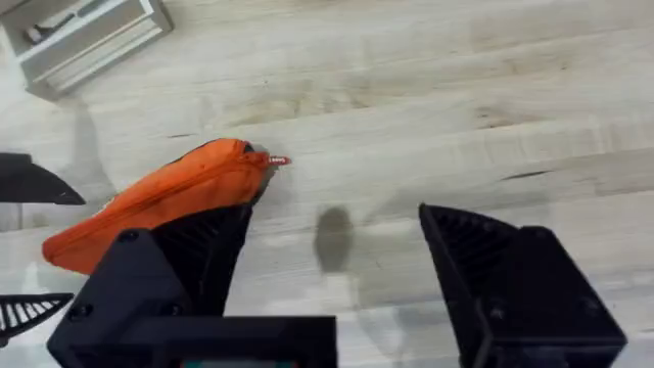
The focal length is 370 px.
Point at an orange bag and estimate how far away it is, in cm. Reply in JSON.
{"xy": [212, 179], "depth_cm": 36.5}
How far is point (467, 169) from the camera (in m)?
0.418
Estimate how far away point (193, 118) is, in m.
0.463
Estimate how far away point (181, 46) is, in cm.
48.0
